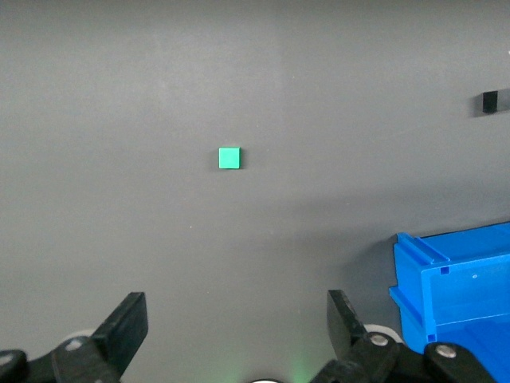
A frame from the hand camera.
### Does aligning the hand with the green cube involve moving right?
no

### Forward gap along the gripper's pointing direction between gripper tips and the green cube in metres?
approximately 0.392 metres

### Up or down, and how much, to bring the fingers in line with the green cube in the wrist camera picture in metres?
up by 0.097 metres

